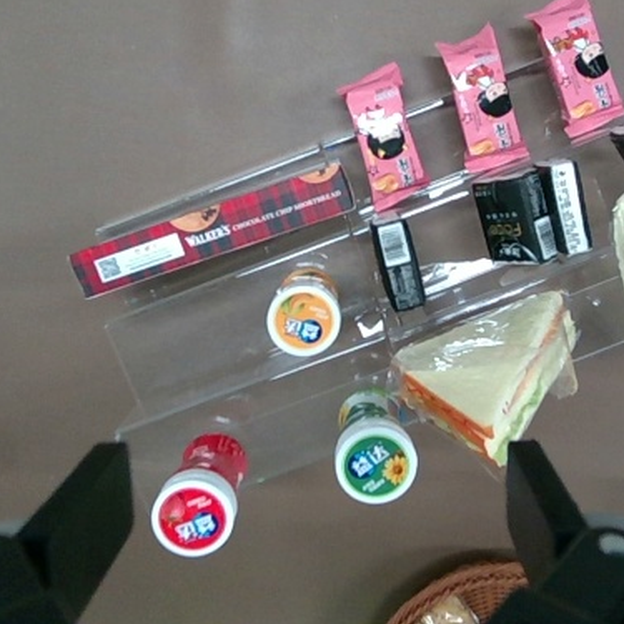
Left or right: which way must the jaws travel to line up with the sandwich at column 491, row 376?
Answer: right
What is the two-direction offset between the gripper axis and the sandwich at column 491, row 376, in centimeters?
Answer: right: 9.2 cm, down: 8.1 cm
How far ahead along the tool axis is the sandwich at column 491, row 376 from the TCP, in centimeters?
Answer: approximately 26.4 cm
